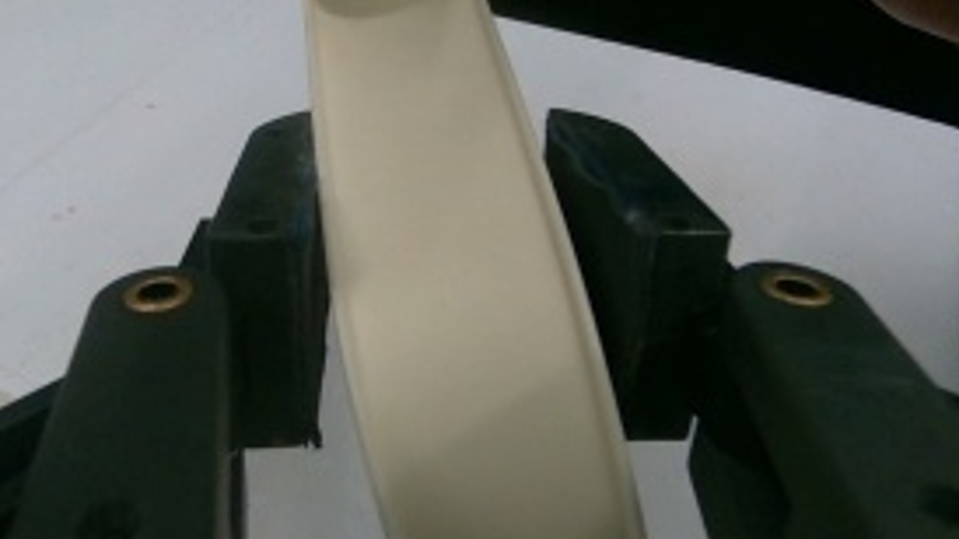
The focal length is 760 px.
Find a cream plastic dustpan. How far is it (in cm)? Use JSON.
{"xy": [484, 411], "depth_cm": 7.9}
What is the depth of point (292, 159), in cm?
10.0
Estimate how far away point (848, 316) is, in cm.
7.5
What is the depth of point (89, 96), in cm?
35.1
